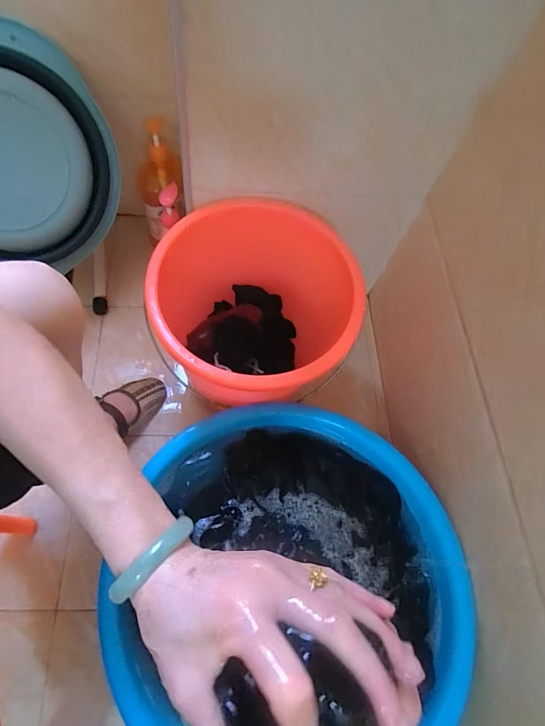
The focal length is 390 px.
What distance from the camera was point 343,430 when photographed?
62.5 cm

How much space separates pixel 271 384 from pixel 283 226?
0.928 feet

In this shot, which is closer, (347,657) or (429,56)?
(347,657)

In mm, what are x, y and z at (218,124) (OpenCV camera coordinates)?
(-83, -344, 564)

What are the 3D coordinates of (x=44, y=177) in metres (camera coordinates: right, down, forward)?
(-0.390, -0.313, 0.626)

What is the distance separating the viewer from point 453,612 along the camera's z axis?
0.552 metres

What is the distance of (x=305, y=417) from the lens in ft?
2.074

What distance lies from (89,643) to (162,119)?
93.6cm

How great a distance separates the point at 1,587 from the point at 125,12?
94.1 centimetres

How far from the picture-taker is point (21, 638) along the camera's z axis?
56.8cm

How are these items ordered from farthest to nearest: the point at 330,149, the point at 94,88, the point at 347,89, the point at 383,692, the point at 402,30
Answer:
the point at 94,88
the point at 330,149
the point at 347,89
the point at 402,30
the point at 383,692

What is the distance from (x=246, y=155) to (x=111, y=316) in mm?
449

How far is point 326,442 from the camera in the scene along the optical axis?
638mm

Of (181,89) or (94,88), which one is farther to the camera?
(94,88)

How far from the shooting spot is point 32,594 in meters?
0.604

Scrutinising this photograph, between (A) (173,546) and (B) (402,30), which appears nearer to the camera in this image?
(A) (173,546)

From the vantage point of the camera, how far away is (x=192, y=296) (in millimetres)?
787

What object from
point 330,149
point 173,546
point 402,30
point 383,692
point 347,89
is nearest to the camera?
point 383,692

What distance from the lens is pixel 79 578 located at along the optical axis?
0.630 meters

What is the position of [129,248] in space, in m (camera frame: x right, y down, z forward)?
(-0.347, -0.272, 0.899)

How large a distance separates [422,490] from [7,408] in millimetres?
567

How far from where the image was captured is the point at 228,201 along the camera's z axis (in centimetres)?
61.8

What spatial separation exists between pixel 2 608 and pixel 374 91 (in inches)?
38.86
